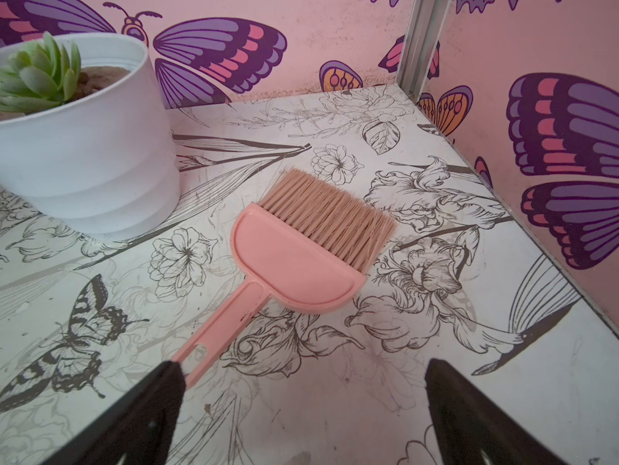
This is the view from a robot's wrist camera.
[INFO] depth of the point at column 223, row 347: 170 mm
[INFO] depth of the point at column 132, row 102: 160 mm
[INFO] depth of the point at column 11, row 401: 155 mm
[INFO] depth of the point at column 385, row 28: 379 mm
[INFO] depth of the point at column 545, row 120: 258 mm
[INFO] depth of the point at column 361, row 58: 400 mm
